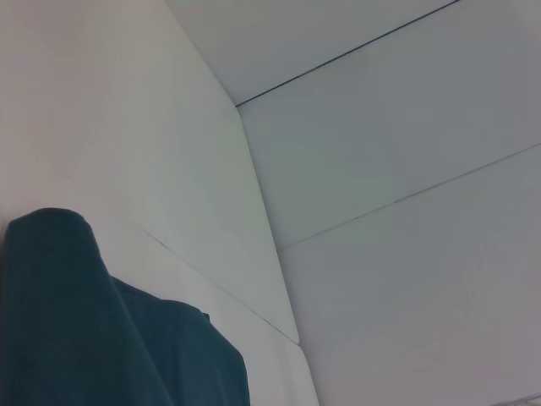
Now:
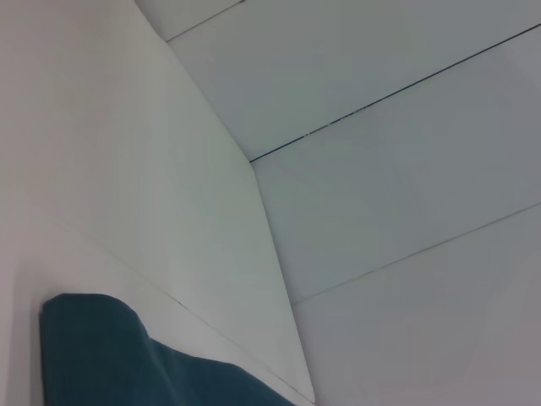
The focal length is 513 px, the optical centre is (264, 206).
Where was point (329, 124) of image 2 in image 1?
[318, 67]
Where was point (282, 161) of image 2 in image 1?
[270, 105]
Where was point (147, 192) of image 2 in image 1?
[123, 128]
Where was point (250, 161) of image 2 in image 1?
[236, 106]
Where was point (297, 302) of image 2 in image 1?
[283, 248]
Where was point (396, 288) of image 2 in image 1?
[382, 233]
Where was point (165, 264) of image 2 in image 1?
[142, 202]
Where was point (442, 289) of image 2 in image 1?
[427, 234]
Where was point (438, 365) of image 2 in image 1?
[420, 308]
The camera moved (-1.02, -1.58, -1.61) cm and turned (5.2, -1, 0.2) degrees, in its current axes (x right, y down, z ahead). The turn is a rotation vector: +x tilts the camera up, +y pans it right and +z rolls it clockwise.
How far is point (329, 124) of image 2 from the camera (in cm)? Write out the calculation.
In image 1: (318, 67)
Lens distortion: small
Corrected for the turn = (318, 67) rotated by (-5.2, 1, -0.2) degrees = (326, 115)
Parallax in y = 115 - 124 = -9 px, too small to triangulate
Depth ≈ 118.1 cm
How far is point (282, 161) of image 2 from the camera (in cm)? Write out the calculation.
In image 1: (270, 105)
Lens distortion: small
Corrected for the turn = (270, 105) rotated by (-5.2, 1, -0.2) degrees = (279, 153)
Parallax in y = 153 - 161 = -8 px, too small to triangulate
Depth ≈ 119.4 cm
